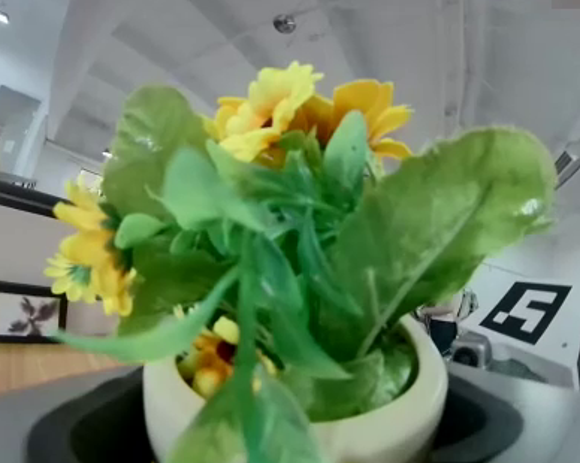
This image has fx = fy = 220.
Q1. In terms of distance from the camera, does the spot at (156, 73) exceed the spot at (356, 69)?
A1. yes

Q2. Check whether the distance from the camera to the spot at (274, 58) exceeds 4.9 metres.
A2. no

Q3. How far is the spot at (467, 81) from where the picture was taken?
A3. 1.82 metres

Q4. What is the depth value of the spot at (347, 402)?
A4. 0.06 metres

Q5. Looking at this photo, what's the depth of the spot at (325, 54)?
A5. 2.54 metres

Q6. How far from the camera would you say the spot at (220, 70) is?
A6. 3.16 metres

